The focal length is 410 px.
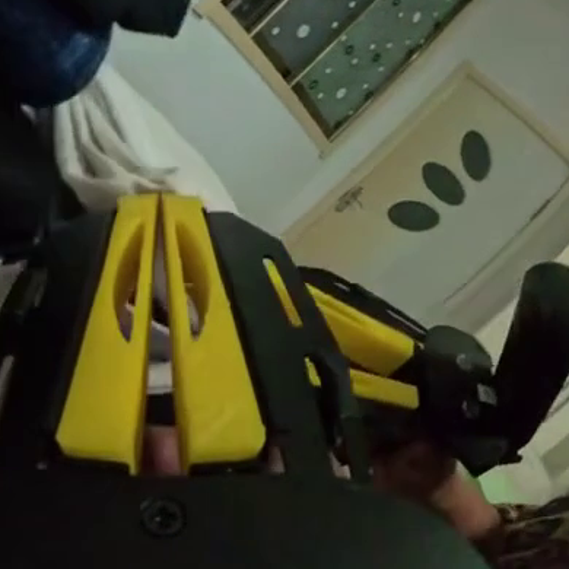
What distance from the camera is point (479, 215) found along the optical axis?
2.553 m

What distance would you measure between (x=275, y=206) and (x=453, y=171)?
49.71 inches

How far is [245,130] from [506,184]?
1.722 m

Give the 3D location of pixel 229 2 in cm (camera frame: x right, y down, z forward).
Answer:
(-16.9, -123.4, 154.1)

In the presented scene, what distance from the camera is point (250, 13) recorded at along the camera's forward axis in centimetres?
165.2

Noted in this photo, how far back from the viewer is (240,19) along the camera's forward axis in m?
1.642

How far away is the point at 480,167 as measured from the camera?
260.3 centimetres

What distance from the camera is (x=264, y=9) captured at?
167.8 cm

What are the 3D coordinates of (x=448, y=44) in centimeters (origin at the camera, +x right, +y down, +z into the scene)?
(133.0, -163.8, 267.4)

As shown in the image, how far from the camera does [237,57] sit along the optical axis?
1.777 meters

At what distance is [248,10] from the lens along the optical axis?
1633mm

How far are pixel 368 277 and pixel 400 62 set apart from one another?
1.459m

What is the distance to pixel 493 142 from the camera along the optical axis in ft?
8.506

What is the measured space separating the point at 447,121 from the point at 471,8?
3.134ft

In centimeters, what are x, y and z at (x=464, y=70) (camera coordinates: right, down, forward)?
(142.7, -144.5, 271.8)

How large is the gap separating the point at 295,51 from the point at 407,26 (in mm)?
941

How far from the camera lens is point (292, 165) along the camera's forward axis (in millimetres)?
2754
